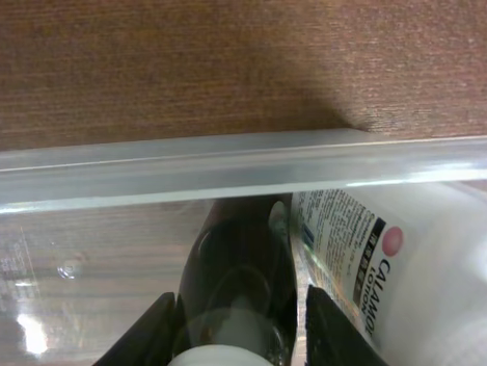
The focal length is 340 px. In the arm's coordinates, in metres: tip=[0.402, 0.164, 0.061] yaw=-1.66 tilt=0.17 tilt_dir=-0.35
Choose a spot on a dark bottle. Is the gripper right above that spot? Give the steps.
Dark bottle: at (237, 261)
Where the gripper would land: (222, 221)
Gap right in the image ~ 0.003 m
Gap up in the image ~ 0.014 m, ignoring height (the point only appears below the landing spot because of the viewpoint)
Image right, in the arm's axes = (cos(yaw), sin(yaw)) = (cos(-1.66), sin(-1.66)) = (-0.089, -0.996)
Image up, in the arm's axes = (-sin(yaw), cos(yaw)) = (0.996, -0.089)
Move = gap right * image right + gap up * image up = 0.003 * (-0.089, -0.996) + 0.014 * (0.996, -0.089) = (0.014, -0.004) m
Target = tip + move = (0.402, 0.164) + (0.014, -0.004) = (0.416, 0.160) m
Length of the move = sqrt(0.014**2 + (-0.004)**2) = 0.015 m
Lined up (within 0.02 m)? 0.015 < 0.02, so yes
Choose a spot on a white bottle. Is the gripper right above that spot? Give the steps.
White bottle: at (429, 281)
Where the gripper would land: (222, 221)
Gap right in the image ~ 0.037 m
Gap up in the image ~ 0.024 m, ignoring height (the point only appears below the landing spot because of the viewpoint)
Image right, in the arm's axes = (cos(yaw), sin(yaw)) = (cos(-1.66), sin(-1.66)) = (-0.089, -0.996)
Image up, in the arm's axes = (-sin(yaw), cos(yaw)) = (0.996, -0.089)
Move = gap right * image right + gap up * image up = 0.037 * (-0.089, -0.996) + 0.024 * (0.996, -0.089) = (0.021, -0.039) m
Target = tip + move = (0.402, 0.164) + (0.021, -0.039) = (0.423, 0.125) m
Length of the move = sqrt(0.021**2 + (-0.039)**2) = 0.044 m
Lined up (within 0.02 m)? 0.044 >= 0.02, so no
